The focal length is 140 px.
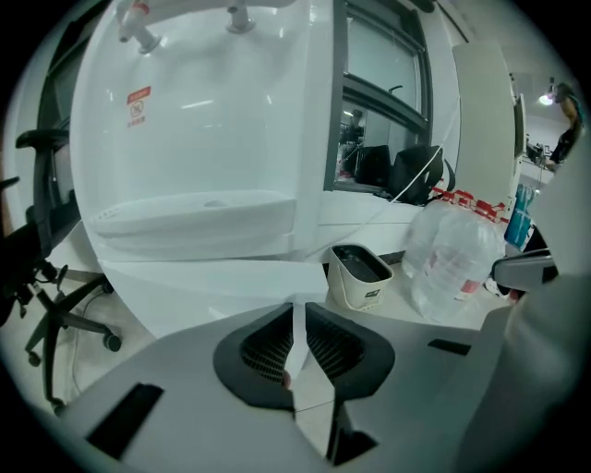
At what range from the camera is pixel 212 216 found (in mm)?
94

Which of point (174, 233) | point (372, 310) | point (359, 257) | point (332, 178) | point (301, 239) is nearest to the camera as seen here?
point (174, 233)

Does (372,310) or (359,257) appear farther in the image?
(359,257)

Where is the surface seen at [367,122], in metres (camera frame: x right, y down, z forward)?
(0.547, -0.868, 0.819)

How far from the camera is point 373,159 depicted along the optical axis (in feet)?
3.217

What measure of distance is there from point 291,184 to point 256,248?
68 mm

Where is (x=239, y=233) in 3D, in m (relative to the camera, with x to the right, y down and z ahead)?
(-0.047, -0.002, 0.111)

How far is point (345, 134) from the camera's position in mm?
904

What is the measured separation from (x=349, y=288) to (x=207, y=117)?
50.5cm

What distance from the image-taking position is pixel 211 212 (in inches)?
3.64

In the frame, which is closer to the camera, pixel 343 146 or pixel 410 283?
pixel 410 283

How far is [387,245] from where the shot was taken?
0.677m

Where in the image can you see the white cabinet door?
[212,287]

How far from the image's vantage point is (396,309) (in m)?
0.474

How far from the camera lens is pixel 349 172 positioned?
44.73 inches

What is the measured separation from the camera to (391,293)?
1.829 ft

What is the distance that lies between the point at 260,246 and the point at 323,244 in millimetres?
463

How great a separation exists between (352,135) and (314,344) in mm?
1287
